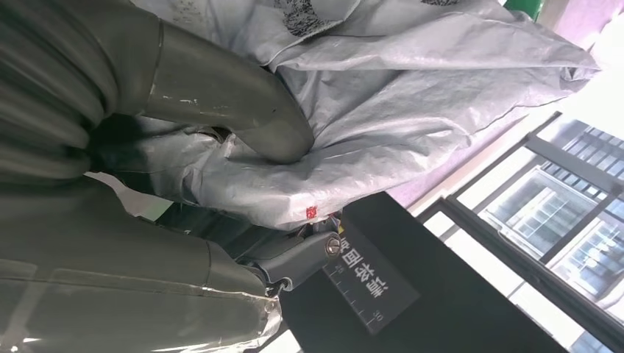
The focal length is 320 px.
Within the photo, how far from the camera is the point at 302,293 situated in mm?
295

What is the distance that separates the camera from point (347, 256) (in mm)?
301
